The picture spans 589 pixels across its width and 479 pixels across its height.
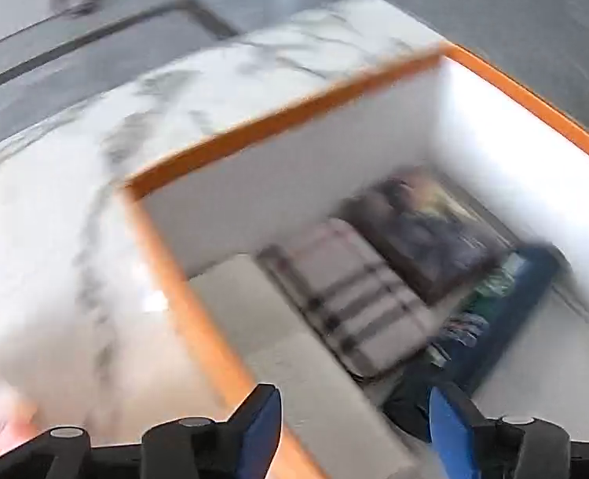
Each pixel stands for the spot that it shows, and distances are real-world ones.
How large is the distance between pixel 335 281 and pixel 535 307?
121mm

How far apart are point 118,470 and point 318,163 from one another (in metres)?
0.273

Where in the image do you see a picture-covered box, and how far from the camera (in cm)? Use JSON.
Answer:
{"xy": [430, 228], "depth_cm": 36.4}

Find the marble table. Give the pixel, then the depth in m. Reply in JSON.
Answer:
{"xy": [22, 173], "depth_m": 0.456}

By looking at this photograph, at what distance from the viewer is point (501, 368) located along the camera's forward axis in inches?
12.60

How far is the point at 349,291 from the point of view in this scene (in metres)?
0.341

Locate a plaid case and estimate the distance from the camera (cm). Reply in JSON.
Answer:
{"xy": [352, 299], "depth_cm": 33.6}

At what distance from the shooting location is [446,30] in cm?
132.9

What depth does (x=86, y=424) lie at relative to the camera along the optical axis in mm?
312

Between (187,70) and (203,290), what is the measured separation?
0.284 m

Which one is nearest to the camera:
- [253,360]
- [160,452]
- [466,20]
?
[160,452]

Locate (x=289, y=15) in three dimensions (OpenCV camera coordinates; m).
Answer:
(-0.021, -0.564, 1.401)

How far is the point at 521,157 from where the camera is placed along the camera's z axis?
0.333 metres

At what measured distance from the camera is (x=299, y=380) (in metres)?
0.297

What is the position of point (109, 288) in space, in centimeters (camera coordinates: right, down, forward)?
(-12.3, 3.2, 37.5)

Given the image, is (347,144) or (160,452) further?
(347,144)

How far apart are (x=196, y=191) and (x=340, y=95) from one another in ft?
0.314

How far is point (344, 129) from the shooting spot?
0.342 metres

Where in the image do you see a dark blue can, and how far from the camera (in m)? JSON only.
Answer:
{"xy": [493, 315], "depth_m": 0.313}

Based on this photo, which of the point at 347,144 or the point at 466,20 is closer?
the point at 347,144

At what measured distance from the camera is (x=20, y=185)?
44.7 cm
